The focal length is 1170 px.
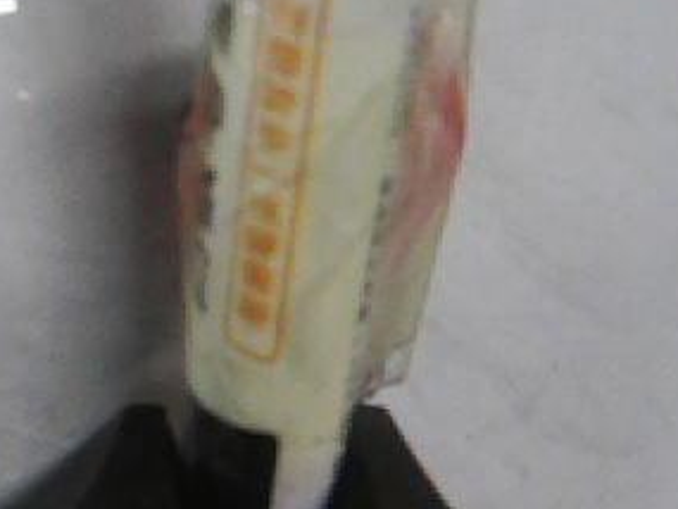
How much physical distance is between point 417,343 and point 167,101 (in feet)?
0.15

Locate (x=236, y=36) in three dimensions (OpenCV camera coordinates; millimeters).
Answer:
(-7, -16, 83)

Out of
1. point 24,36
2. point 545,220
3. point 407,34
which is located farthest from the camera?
point 545,220

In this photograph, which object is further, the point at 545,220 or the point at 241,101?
the point at 545,220

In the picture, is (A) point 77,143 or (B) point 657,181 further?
(B) point 657,181

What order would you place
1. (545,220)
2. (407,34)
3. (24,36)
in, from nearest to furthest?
(407,34) → (24,36) → (545,220)

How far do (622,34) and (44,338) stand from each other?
0.249 ft

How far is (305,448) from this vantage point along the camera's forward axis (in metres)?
0.10

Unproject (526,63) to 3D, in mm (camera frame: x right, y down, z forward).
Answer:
(22, -22, 135)

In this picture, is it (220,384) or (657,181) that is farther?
(657,181)

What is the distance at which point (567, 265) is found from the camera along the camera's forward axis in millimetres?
148

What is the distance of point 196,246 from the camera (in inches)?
3.75

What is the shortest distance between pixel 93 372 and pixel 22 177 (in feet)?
0.07

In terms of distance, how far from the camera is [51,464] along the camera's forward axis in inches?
4.74

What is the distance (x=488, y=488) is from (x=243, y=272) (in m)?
0.07

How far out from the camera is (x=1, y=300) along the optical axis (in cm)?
11.2

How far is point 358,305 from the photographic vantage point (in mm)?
95

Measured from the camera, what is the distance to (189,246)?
9.7 centimetres

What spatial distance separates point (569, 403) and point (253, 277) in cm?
7.6

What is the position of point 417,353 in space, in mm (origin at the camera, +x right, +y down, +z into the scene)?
(9, 11, 140)

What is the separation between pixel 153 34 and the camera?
0.365ft

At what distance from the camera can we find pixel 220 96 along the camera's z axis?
0.09 m
